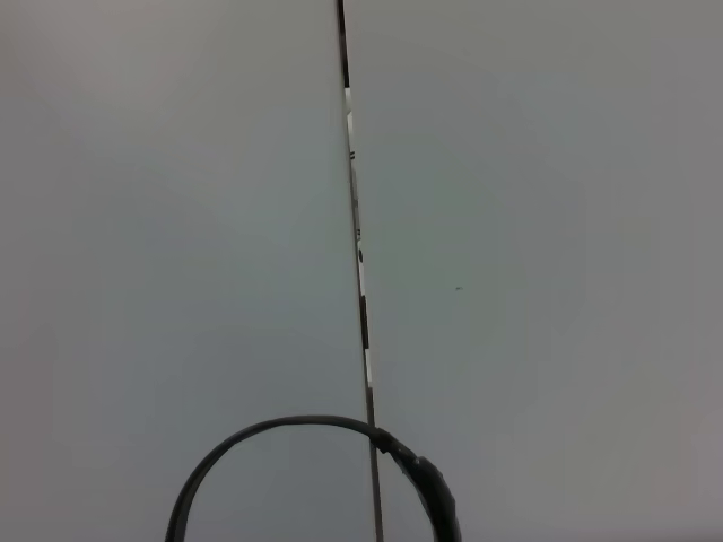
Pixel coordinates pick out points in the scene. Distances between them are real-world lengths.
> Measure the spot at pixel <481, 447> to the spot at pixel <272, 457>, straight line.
~162 mm
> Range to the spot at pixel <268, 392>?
The camera is 538 mm from the spot at pixel <268, 392>.
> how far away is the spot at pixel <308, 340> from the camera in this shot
Its depth is about 538 mm.
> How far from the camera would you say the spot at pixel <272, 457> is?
About 535 mm from the camera.
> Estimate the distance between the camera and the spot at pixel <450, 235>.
Maybe 535 mm.
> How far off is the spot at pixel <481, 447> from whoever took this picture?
Close to 524 mm.
